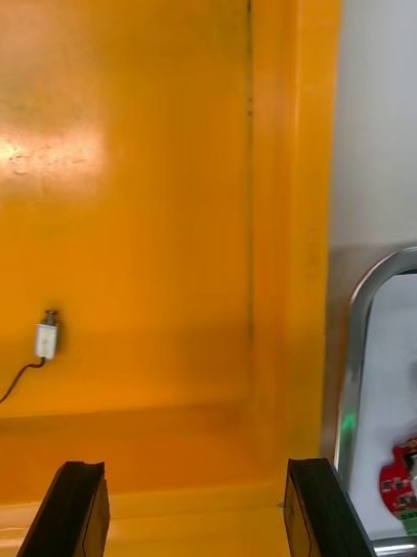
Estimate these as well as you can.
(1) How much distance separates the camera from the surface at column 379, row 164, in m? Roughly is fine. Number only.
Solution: 0.23
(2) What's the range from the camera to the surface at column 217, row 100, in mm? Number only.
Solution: 208
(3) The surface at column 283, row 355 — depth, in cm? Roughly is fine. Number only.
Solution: 18
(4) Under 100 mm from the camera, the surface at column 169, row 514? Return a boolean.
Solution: False
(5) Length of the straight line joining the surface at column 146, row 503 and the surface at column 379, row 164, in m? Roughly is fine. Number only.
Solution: 0.22
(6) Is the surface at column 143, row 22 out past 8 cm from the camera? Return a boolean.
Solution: True
